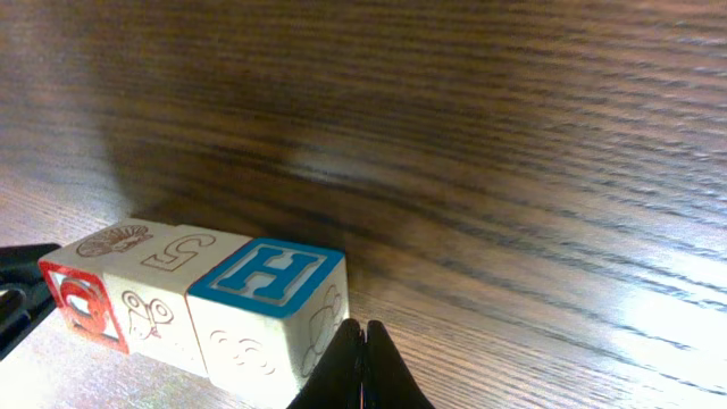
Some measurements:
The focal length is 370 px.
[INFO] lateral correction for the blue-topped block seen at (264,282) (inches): 0.9 to the left
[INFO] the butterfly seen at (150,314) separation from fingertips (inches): 2.2
